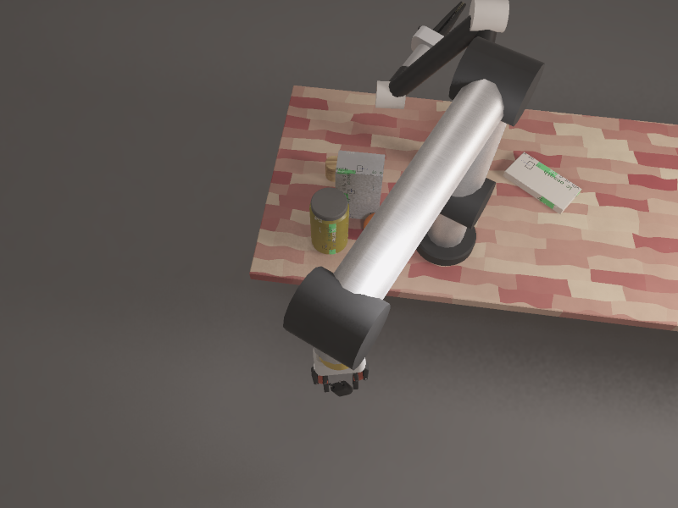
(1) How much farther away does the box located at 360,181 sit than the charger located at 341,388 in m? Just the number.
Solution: 0.20
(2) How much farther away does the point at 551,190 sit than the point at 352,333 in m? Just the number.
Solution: 0.61
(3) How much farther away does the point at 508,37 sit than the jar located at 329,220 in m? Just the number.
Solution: 1.38
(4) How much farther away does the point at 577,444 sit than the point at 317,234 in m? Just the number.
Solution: 0.47
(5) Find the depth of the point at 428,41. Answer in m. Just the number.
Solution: 1.34
